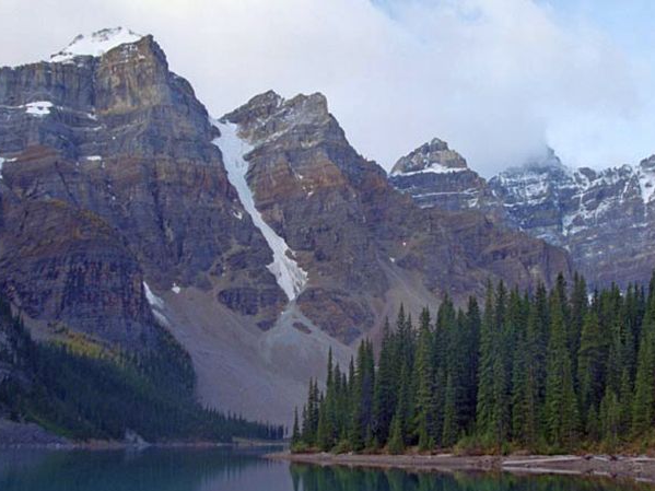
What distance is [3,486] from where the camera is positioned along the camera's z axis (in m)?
78.4

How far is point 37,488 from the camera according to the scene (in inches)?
3073

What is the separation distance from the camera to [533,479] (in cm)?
7862

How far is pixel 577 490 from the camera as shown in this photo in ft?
218

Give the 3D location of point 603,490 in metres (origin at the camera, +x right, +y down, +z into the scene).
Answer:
(16.09, 14.30, 65.23)

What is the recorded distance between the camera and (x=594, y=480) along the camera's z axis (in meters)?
74.5

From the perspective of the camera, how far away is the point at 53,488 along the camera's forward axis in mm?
78871

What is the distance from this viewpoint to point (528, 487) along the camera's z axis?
71.6 metres

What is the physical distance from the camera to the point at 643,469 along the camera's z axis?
76.6m

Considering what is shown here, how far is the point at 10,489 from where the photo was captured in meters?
75.6
